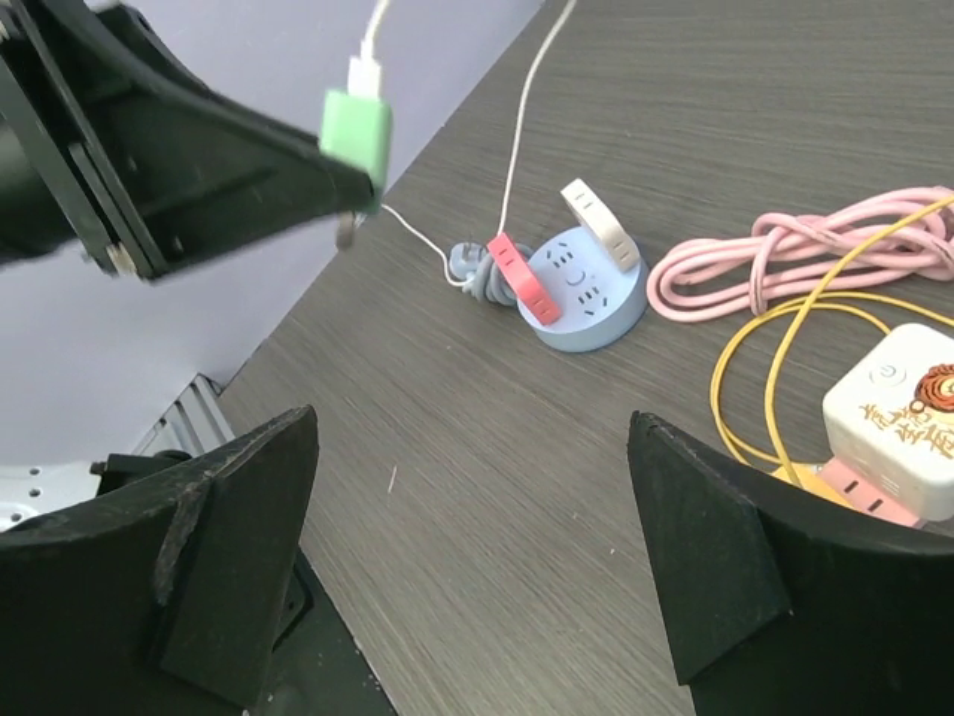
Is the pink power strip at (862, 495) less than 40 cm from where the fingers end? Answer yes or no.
yes
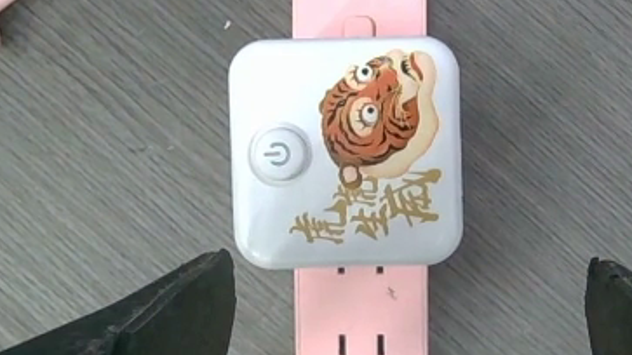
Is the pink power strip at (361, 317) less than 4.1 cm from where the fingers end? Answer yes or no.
no
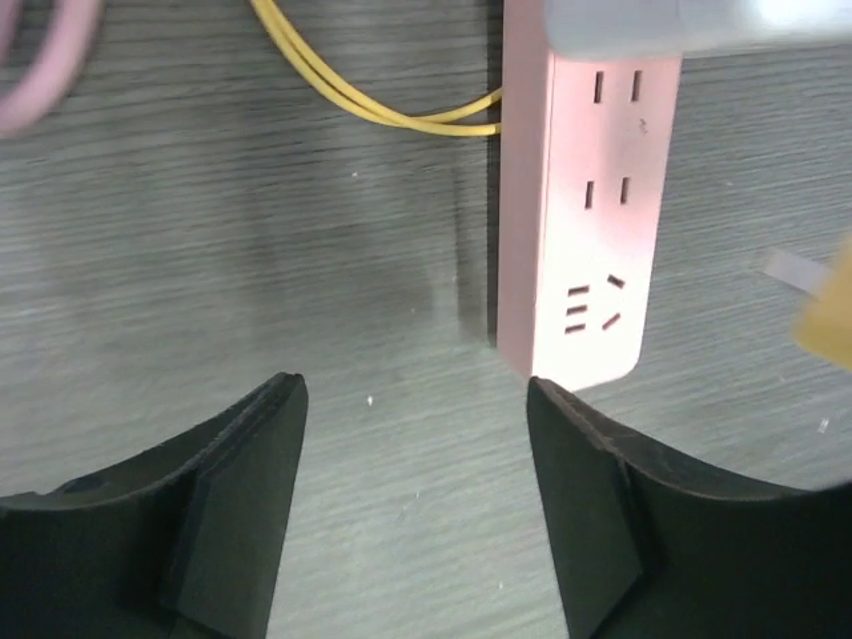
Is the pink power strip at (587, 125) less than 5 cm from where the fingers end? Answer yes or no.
no
